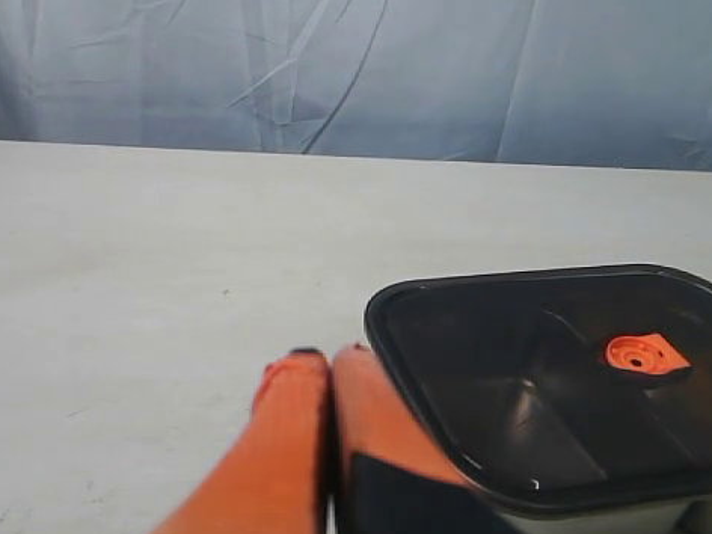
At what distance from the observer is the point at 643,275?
44.9 centimetres

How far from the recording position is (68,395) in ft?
1.279

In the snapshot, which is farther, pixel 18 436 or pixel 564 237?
pixel 564 237

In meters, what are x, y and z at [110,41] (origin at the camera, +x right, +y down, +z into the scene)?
(-0.236, -0.217, 0.694)

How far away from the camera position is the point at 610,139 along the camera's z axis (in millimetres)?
866

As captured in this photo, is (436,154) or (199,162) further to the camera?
(436,154)

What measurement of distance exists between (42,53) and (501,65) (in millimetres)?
466

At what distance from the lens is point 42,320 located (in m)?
0.438

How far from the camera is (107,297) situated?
466mm

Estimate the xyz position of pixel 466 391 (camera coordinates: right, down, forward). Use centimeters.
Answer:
(6.4, 7.1, 44.2)

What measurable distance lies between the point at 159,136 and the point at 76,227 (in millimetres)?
250

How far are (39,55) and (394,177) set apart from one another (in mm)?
360

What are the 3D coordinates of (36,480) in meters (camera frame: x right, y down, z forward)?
(-0.145, 0.097, 0.343)

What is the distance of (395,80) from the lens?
0.778 meters

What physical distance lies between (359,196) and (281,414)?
555 millimetres

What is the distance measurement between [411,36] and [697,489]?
55.5cm

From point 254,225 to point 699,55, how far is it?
21.74 inches

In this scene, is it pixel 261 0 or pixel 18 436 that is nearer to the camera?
pixel 18 436

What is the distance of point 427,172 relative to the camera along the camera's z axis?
2.330 feet

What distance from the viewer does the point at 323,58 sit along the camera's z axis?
2.467 ft

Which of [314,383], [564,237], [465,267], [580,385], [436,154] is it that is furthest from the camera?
[436,154]

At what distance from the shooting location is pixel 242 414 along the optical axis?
0.399 m

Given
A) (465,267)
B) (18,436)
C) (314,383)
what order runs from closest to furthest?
(314,383) < (18,436) < (465,267)
